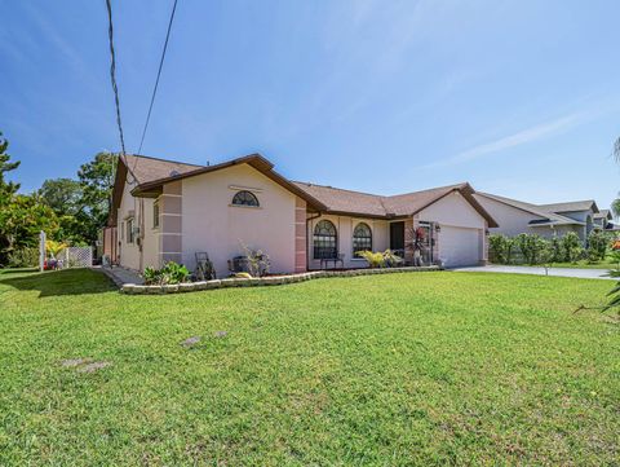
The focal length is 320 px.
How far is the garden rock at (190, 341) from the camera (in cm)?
469.5
